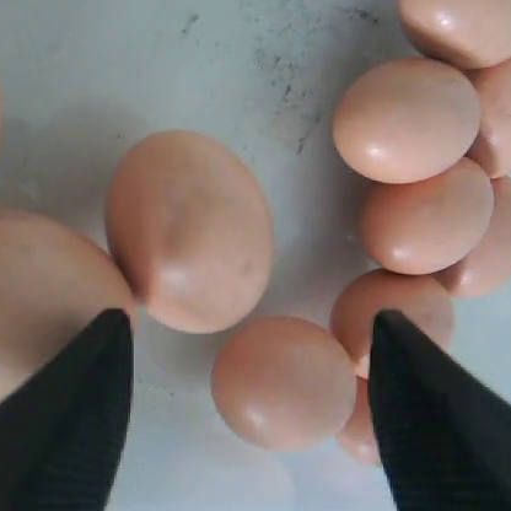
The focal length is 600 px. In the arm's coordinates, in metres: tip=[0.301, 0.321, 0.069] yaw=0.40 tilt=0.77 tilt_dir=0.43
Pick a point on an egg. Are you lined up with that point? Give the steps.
Egg: pixel (283, 382)
Where the gripper would land if lowered vertically: (138, 277)
Offset right in the picture ≈ 0.045 m
Offset up in the picture ≈ -0.047 m
Picture right, in the arm's axes = (cos(yaw), sin(yaw)) = (cos(0.40), sin(0.40)) = (0.921, 0.389)
Picture up, in the arm's axes = (-sin(yaw), cos(yaw)) = (-0.389, 0.921)
Move = offset right · picture right + offset up · picture up = 0.045 · (0.921, 0.389) + (-0.047) · (-0.389, 0.921) = (0.060, -0.026) m
New position = tip + move = (0.301, 0.321) + (0.060, -0.026) = (0.361, 0.295) m
Length of the move = √(0.060² + (-0.026)²) = 0.065 m
Lined up (within 0.02 m)? 0.065 ≥ 0.02, so no
